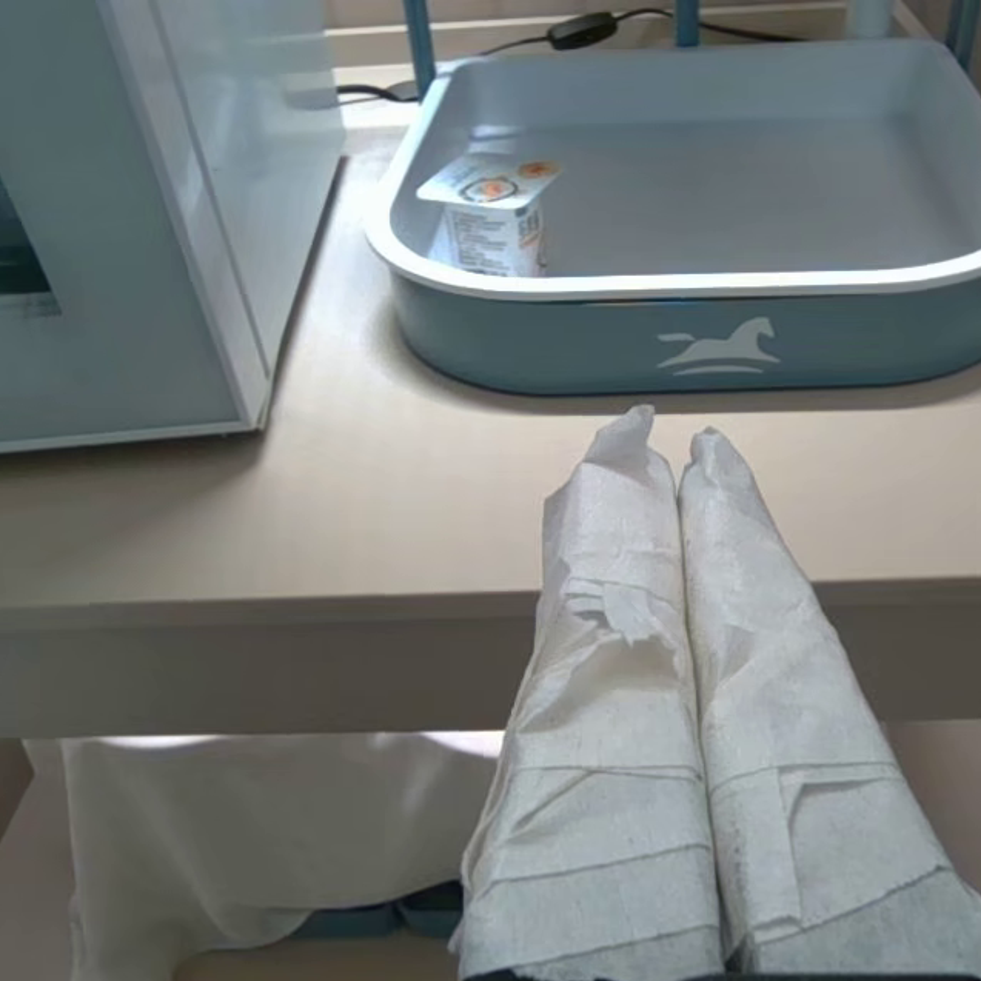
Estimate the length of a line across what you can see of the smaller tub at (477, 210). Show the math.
Actual size: about 5.8 cm
Edge pixels: (430, 202), (542, 222)
Apparent size = sqrt((542 - 430)^2 + (222 - 202)^2) = 114 px
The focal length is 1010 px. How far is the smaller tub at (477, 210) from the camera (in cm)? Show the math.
Distance from the camera = focal length * actual size / apparent size = 1010 * 5.8 / 114 = 51.4 cm
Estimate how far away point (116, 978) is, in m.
0.780
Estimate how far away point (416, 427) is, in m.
0.482
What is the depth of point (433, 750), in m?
0.656
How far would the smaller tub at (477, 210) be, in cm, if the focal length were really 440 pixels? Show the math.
Distance from the camera = focal length * actual size / apparent size = 440 * 5.8 / 114 = 22.4 cm
